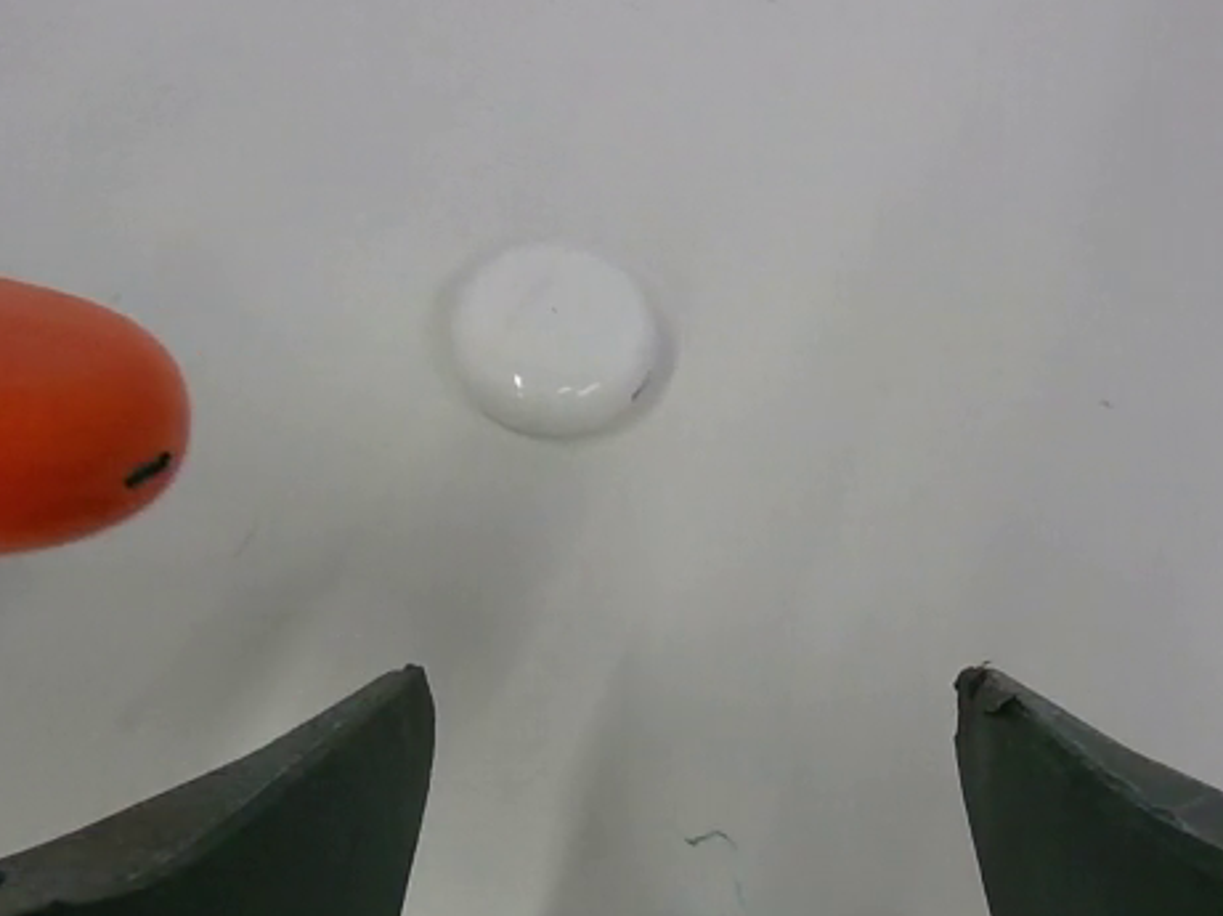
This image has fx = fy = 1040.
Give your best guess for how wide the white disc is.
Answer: ~4.8 cm
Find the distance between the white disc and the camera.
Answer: ~23.8 cm
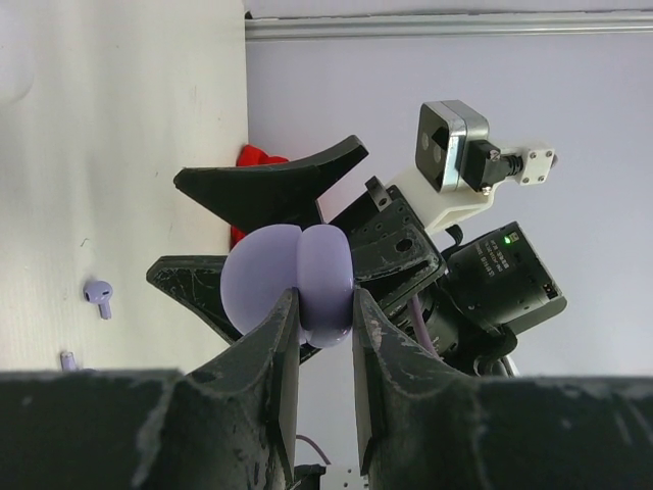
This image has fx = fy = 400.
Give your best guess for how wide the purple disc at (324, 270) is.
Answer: ~2.0 cm
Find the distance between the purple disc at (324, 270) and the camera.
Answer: ~14.0 cm
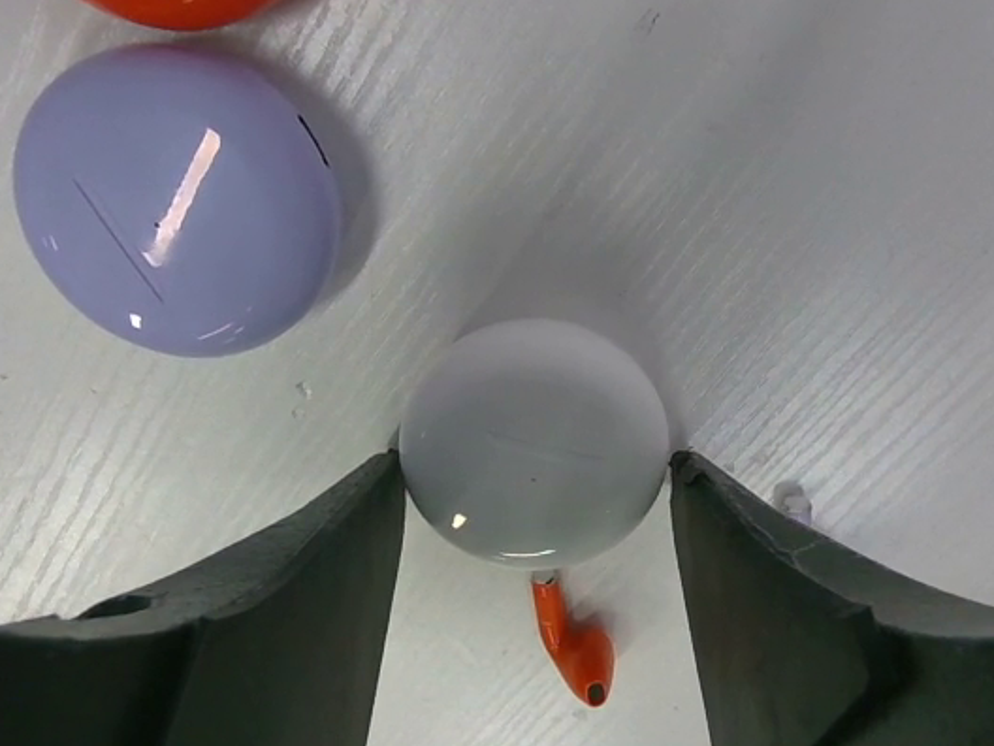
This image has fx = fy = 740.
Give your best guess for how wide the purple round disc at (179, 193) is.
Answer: ~4.6 cm
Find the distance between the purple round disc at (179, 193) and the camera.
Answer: ~10.7 cm
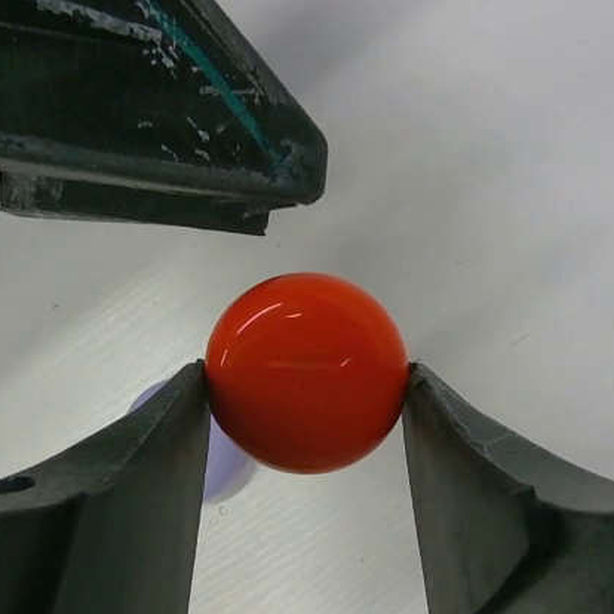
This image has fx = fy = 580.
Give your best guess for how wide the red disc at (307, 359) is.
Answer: ~4.6 cm
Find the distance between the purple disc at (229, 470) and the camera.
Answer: ~22.0 cm
